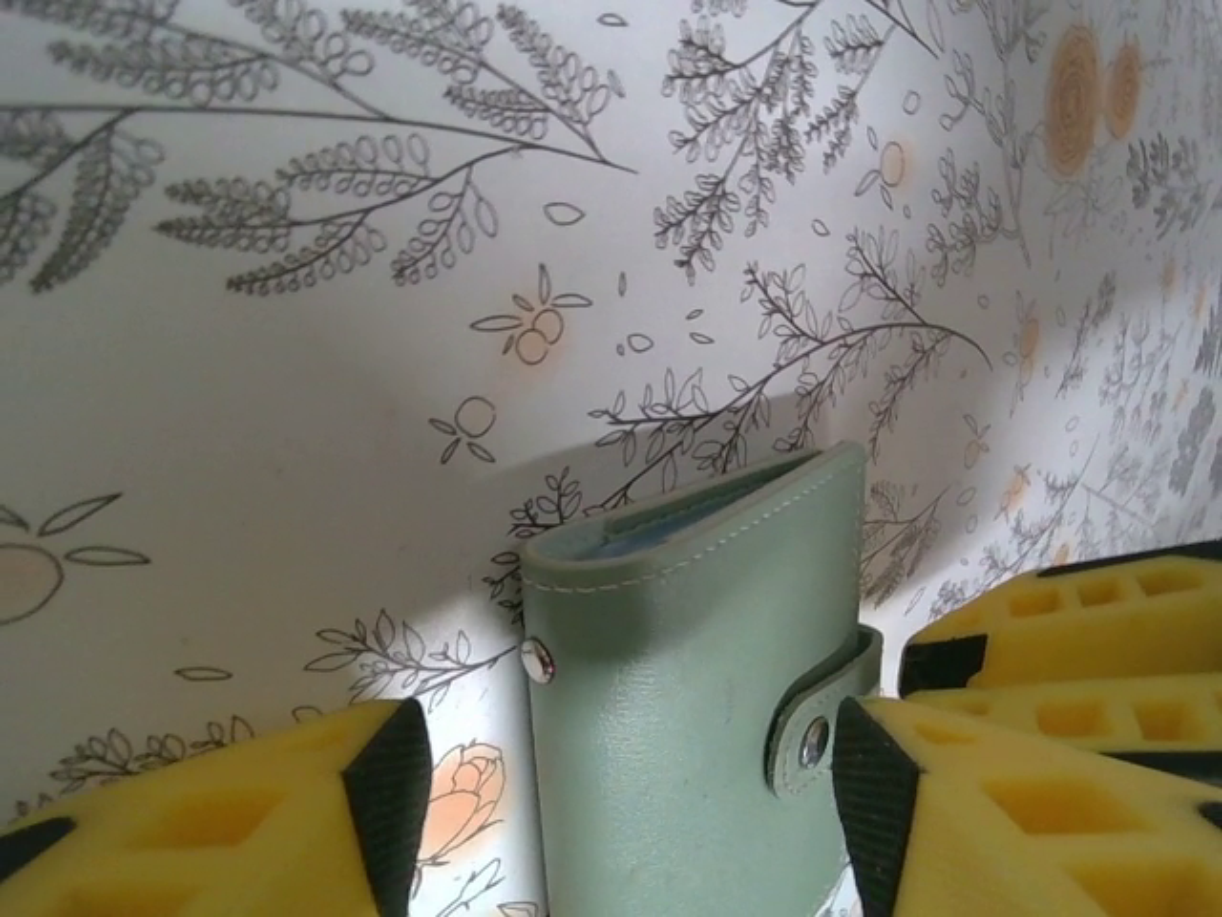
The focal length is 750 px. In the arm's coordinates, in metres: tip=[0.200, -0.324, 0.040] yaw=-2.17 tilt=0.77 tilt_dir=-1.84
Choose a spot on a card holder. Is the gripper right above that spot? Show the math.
Card holder: pixel (694, 650)
Spot straight below the gripper: (573, 696)
Gap right in the picture ≈ 0.018 m
Gap up in the picture ≈ 0.002 m
Picture right, in the arm's axes = (cos(yaw), sin(yaw)) = (cos(-2.17), sin(-2.17)) = (-0.564, -0.826)
Picture up, in the arm's axes = (-sin(yaw), cos(yaw)) = (0.826, -0.564)
Move = gap right × picture right + gap up × picture up = 0.018 × (-0.564, -0.826) + 0.002 × (0.826, -0.564) = (-0.008, -0.016) m
Goal = tip + move = (0.200, -0.324) + (-0.008, -0.016) = (0.192, -0.340) m
Distance to move = √((-0.008)² + (-0.016)²) = 0.018 m
Lined up (within 0.02 m)? 0.018 < 0.02, so yes
